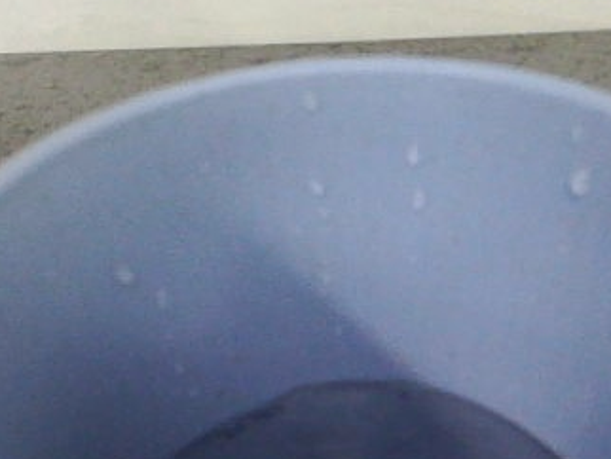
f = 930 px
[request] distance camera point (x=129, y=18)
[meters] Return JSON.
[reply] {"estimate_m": 0.400}
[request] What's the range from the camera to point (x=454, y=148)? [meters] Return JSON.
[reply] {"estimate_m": 0.109}
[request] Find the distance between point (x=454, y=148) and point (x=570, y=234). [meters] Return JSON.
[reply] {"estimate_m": 0.017}
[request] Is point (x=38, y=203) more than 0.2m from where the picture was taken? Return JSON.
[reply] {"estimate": false}
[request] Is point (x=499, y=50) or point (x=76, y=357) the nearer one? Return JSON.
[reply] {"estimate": "point (x=76, y=357)"}
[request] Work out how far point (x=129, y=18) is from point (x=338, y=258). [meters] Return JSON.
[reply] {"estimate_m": 0.305}
